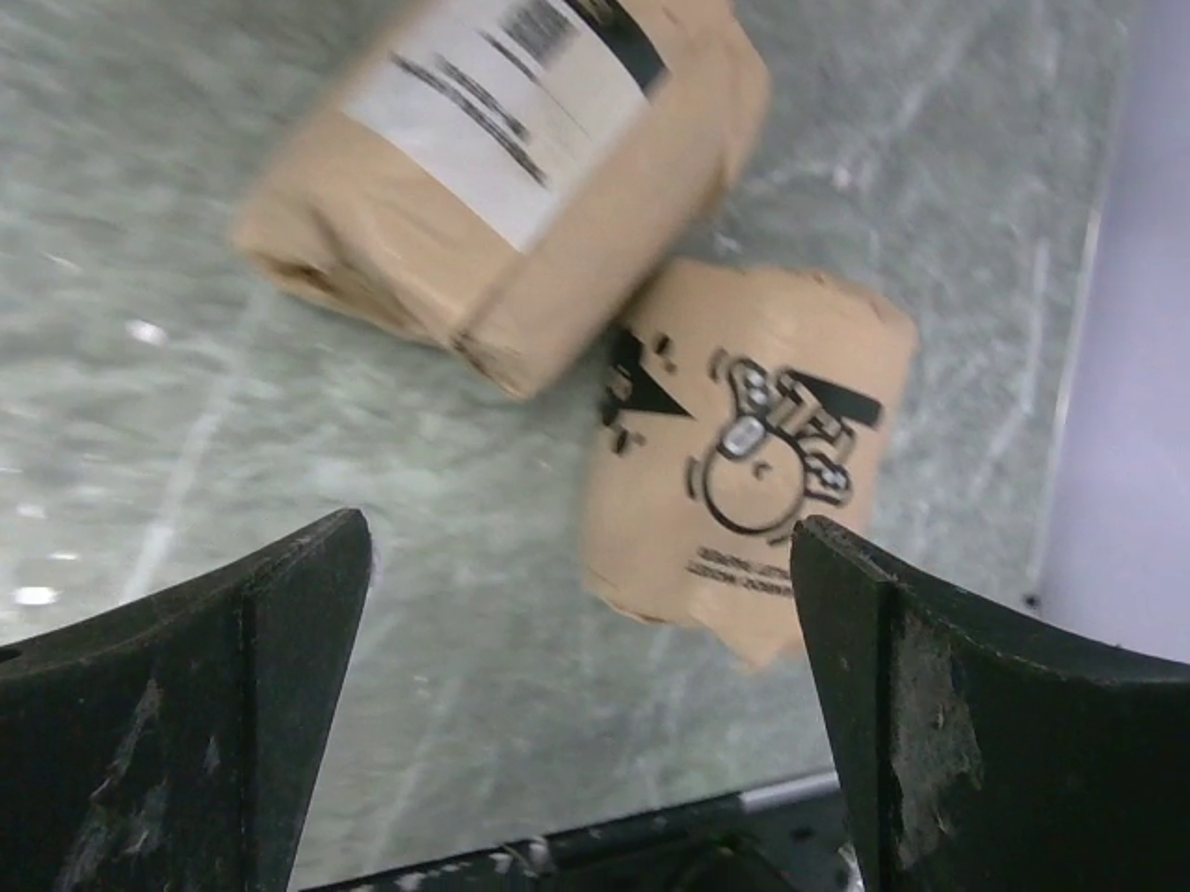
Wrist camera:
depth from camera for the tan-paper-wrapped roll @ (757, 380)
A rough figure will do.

23 centimeters

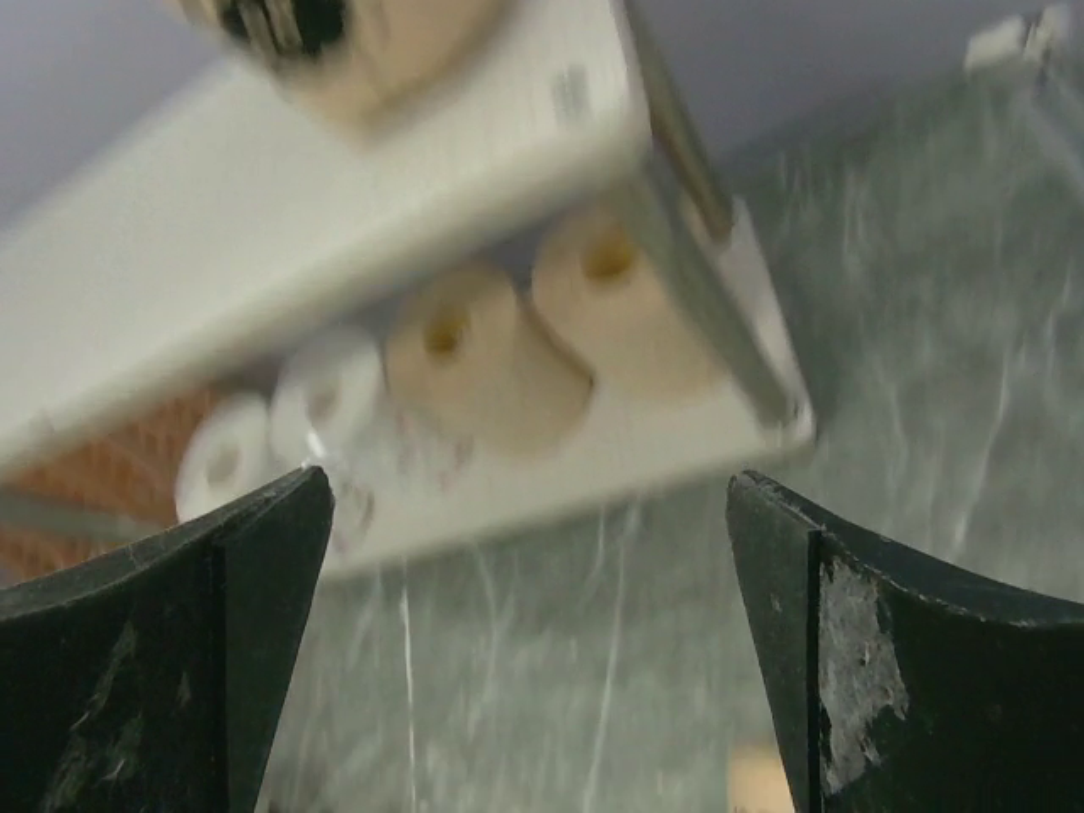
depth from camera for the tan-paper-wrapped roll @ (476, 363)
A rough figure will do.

43 centimeters

